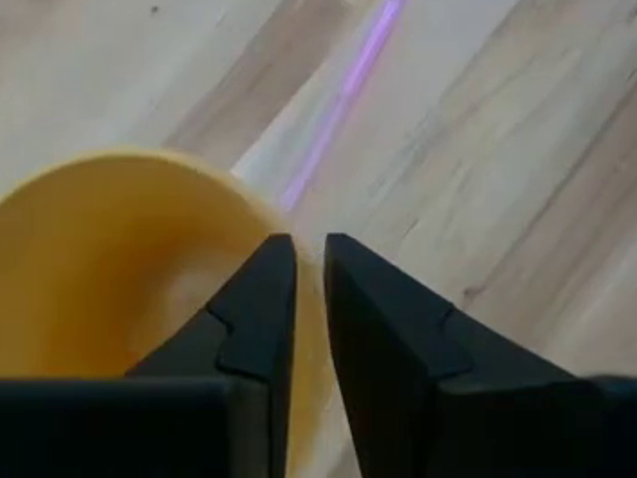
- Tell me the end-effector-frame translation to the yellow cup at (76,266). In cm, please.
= 5.9 to the left; 2.4 down; 4.0 forward
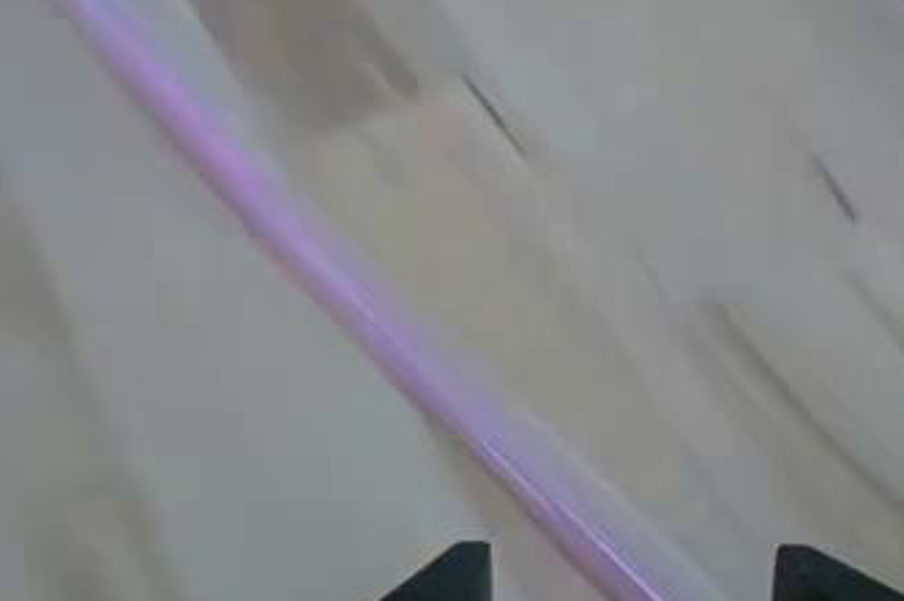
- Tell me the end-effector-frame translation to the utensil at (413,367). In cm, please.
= 3.3 to the left; 1.5 up; 4.1 forward
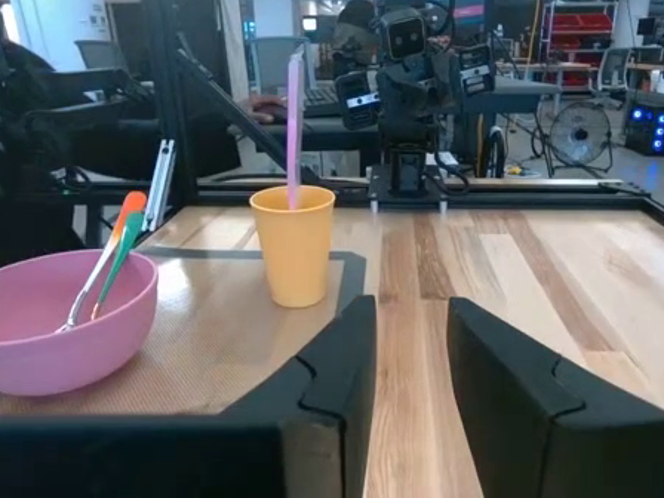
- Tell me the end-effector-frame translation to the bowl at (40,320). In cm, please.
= 29.2 to the left; 15.8 down; 26.0 forward
